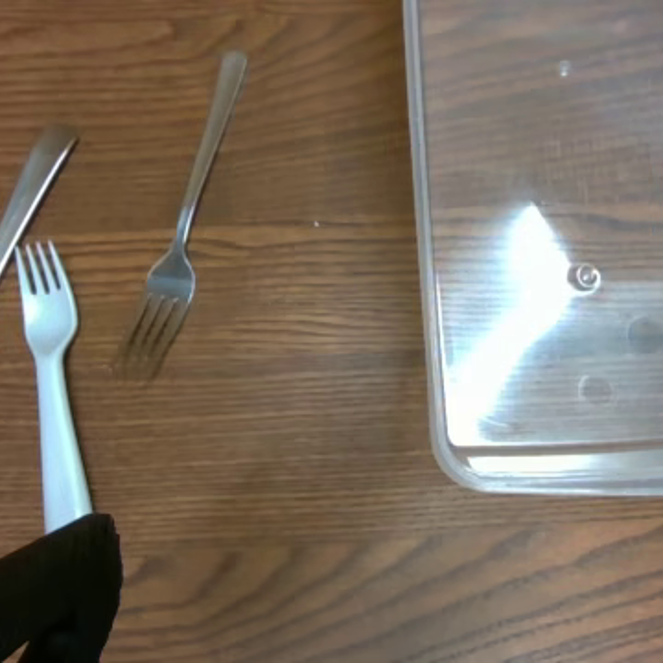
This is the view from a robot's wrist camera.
(1) Lateral shift needed to align the end effector with the silver handle at column 58, row 139? No need to be exact.
Solution: Something like 19 cm left.
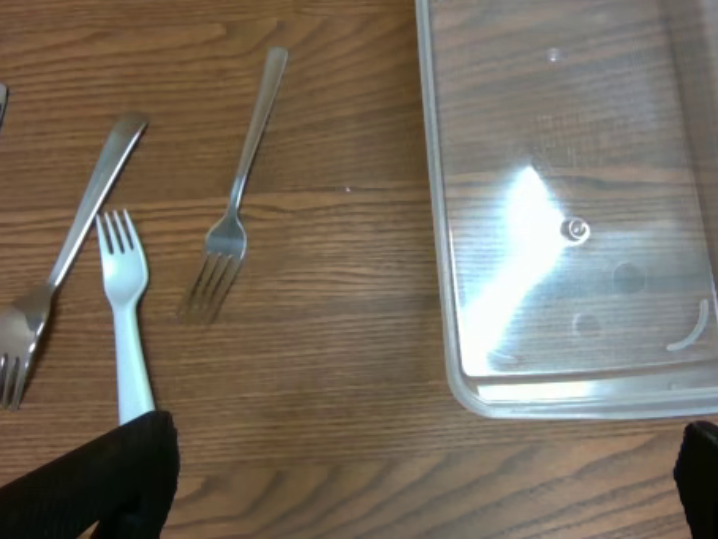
(2) Lateral shift needed to align the end effector with the thin metal utensil at column 226, row 236? No need to be exact.
Solution: Something like 12 cm left.
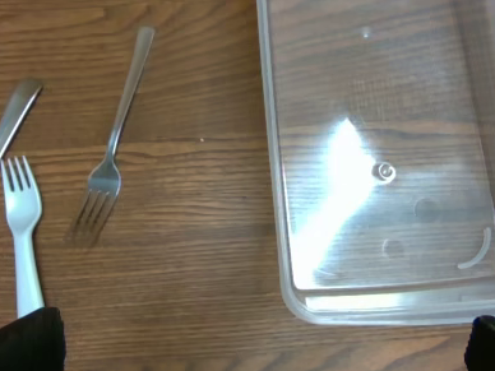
(3) Lateral shift needed to align the end effector with the thin metal utensil at column 103, row 180? No need to be exact.
Solution: Something like 12 cm left.
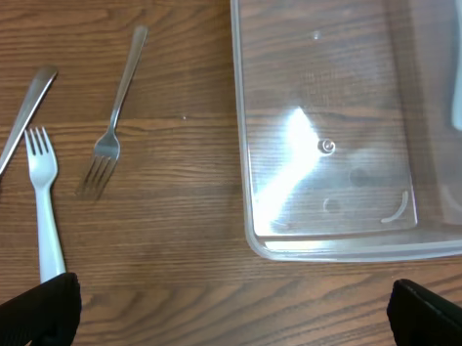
(4) Lateral shift needed to align the end effector with the white plastic handle at column 50, row 249? No need to be exact.
Solution: Something like 16 cm left.
